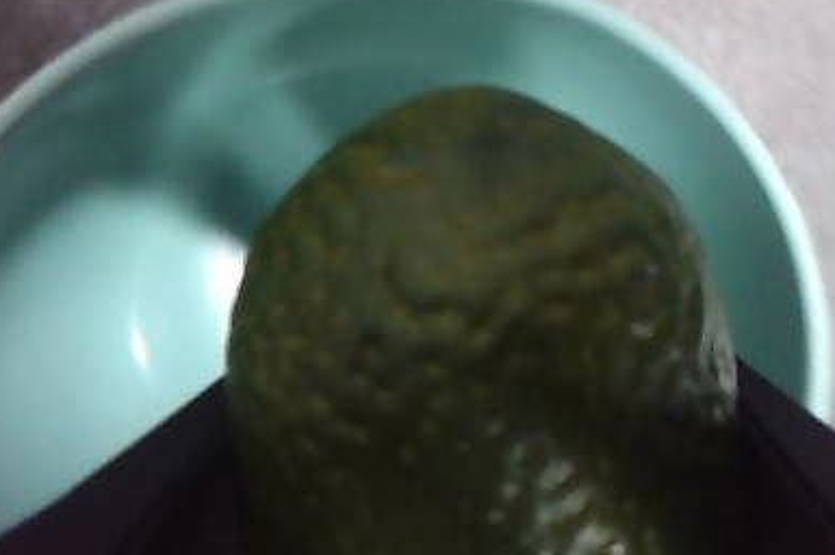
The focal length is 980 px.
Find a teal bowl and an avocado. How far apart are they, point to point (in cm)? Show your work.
Teal bowl: pixel (68, 263), depth ~ 15.7 cm
Avocado: pixel (482, 376), depth ~ 8.9 cm
Gap in the image plane ~ 6.6 cm
Depth gap = 15.7 - 8.9 = 6.8 cm
Distance = sqrt(gap in the image plane**2 + depth gap**2) = sqrt(6.6**2 + 6.8**2) = 9.5 cm
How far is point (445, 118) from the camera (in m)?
0.104
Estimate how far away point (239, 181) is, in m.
0.165
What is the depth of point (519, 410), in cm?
8.9
